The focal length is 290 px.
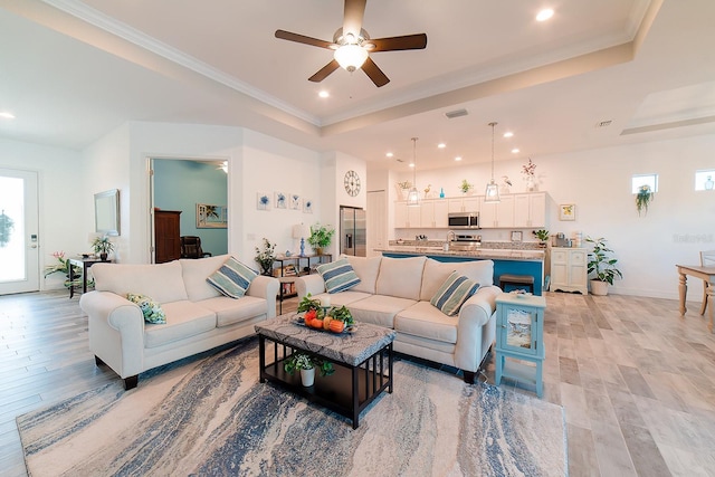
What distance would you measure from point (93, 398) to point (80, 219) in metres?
5.92

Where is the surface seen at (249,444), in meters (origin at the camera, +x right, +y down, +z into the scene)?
(-0.66, 1.26, 1.80)

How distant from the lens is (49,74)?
3201mm

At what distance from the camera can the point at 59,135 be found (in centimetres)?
534

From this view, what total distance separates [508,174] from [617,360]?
5.02 m

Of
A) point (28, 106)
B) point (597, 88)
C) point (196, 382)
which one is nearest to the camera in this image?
point (196, 382)

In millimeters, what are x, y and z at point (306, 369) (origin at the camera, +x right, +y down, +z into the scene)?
(-388, 997, 2238)

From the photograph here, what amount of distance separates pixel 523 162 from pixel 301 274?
5.65m

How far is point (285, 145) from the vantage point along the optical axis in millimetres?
5570

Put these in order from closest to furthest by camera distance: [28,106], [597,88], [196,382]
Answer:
[196,382] → [597,88] → [28,106]

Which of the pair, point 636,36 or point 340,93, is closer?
point 636,36

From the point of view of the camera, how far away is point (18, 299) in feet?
17.1

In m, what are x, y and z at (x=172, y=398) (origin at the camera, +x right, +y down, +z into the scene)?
(-1.43, 1.24, 2.27)

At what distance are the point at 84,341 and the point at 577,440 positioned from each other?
4.75 m

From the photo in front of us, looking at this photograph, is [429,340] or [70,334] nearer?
[429,340]

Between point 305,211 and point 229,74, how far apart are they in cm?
286

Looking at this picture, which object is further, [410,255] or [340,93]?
[410,255]

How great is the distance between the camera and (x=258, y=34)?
2930mm

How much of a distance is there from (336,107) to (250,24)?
2.02 metres

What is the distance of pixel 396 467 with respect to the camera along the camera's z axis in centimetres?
163

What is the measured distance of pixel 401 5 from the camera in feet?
8.38

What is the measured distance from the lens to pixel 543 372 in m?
2.71

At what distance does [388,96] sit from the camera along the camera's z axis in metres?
4.28
